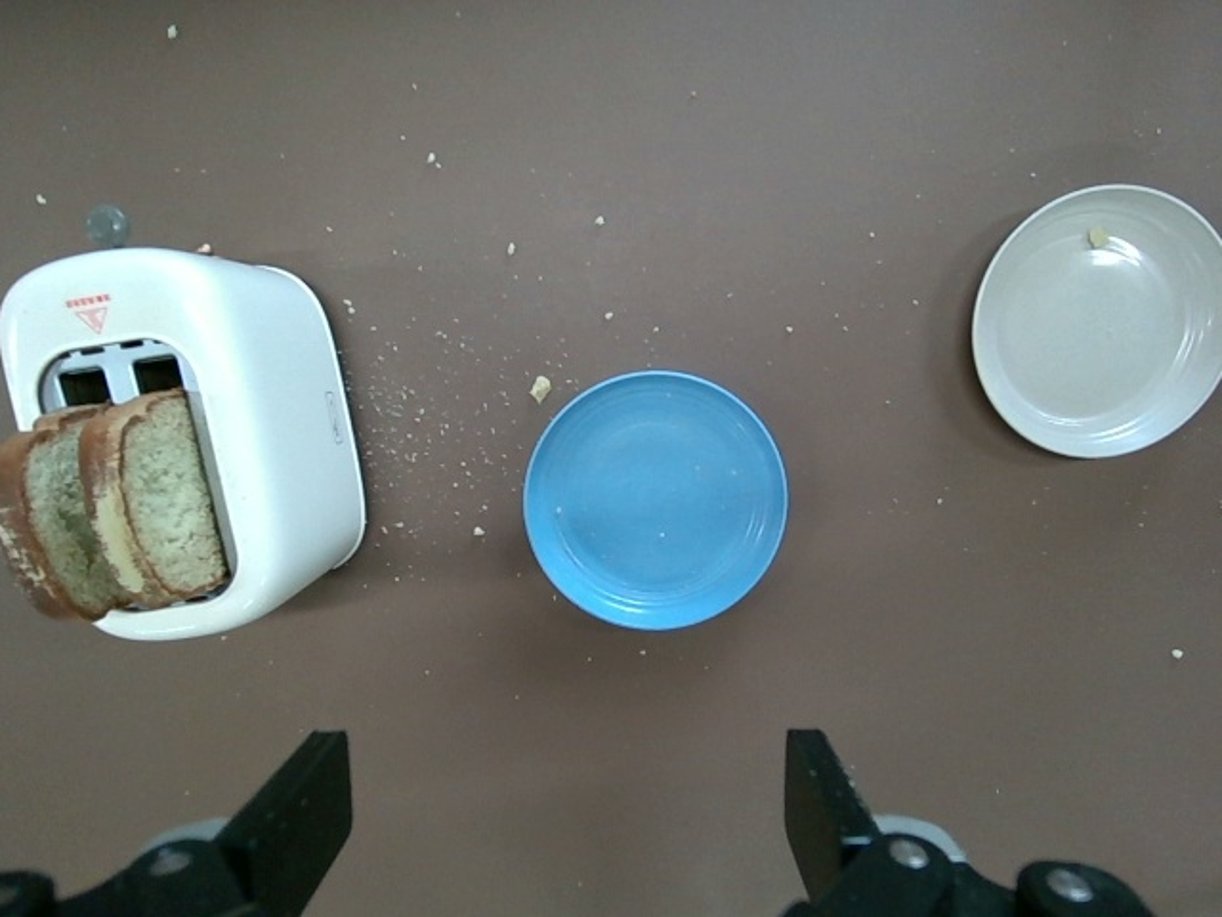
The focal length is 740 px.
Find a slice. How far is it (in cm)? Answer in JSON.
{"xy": [142, 467], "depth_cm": 36.1}
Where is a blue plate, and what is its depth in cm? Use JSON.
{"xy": [655, 501], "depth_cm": 57.5}
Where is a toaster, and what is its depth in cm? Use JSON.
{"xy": [117, 325], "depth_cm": 39.6}
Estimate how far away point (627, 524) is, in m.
0.578
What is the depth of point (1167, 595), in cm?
59.5
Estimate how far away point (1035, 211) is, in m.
0.548
